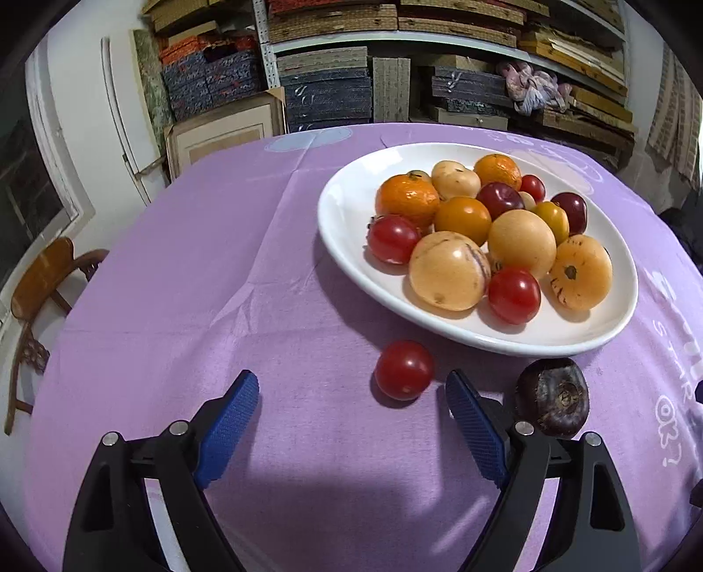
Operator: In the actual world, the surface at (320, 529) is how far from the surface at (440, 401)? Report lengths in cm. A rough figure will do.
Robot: Just about 8 cm.
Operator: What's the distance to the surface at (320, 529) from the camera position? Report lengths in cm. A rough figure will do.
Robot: 9 cm.
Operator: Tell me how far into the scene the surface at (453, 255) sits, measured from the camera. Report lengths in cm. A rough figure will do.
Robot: Close to 13 cm.
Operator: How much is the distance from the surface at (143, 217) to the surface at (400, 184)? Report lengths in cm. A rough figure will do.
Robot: It's about 40 cm.
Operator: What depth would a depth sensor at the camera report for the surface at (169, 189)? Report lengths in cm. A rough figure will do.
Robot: Its depth is about 38 cm.
